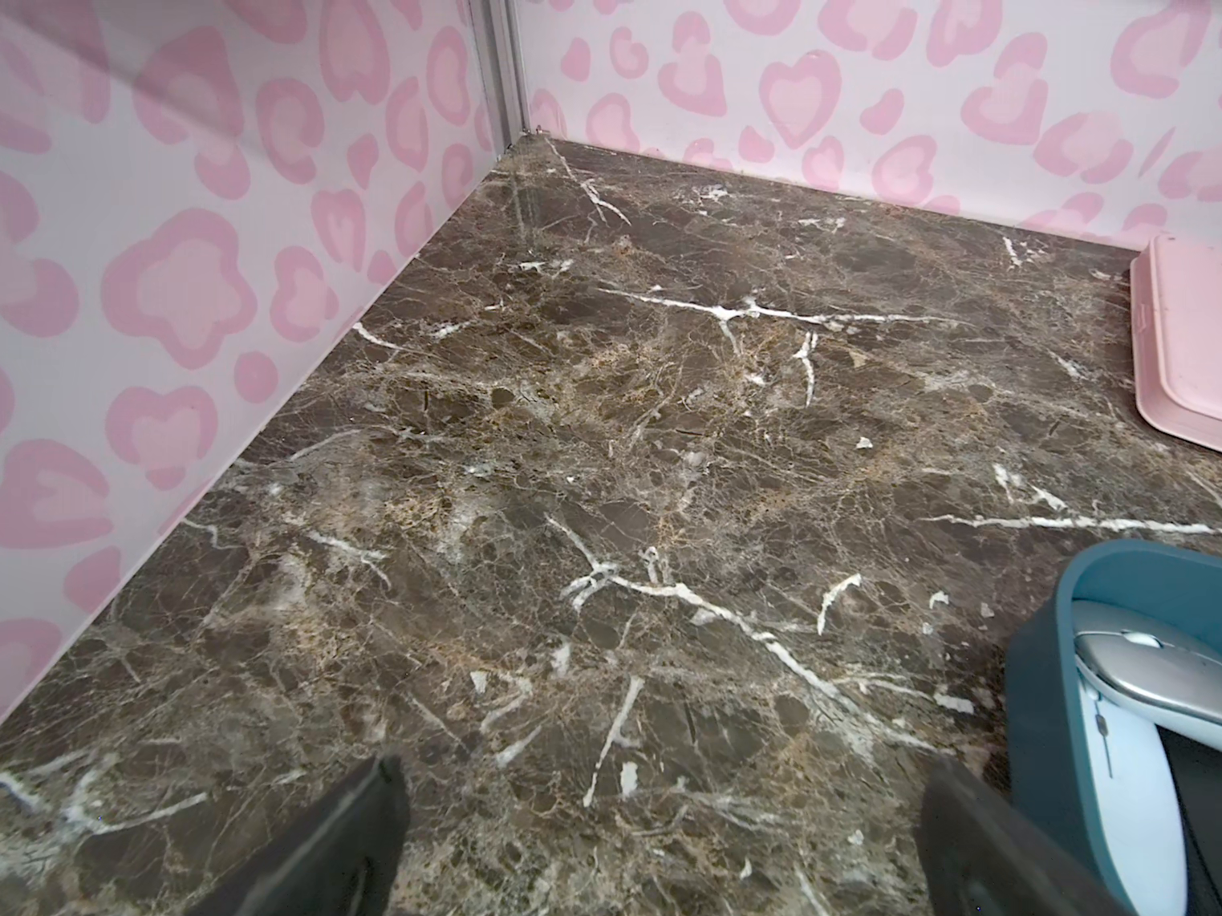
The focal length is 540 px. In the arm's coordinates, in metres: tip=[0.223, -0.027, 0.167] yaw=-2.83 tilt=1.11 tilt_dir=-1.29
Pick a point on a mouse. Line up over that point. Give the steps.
Mouse: pixel (1154, 670)
Where the gripper would land: (640, 855)
Error right in the image ≈ 0.212 m
Error up in the image ≈ 0.056 m
Image right, in the arm's axes = (cos(yaw), sin(yaw)) = (cos(-2.83), sin(-2.83)) = (-0.952, -0.307)
Image up, in the arm's axes = (-sin(yaw), cos(yaw)) = (0.307, -0.952)
Move = error right × image right + error up × image up = 0.212 × (-0.952, -0.307) + 0.056 × (0.307, -0.952) = (-0.185, -0.118) m
Goal = tip + move = (0.223, -0.027) + (-0.185, -0.118) = (0.038, -0.145) m
Distance to move = √((-0.185)² + (-0.118)²) = 0.219 m
Lined up before the move (within 0.02 m)? 0.219 ≥ 0.02, so no
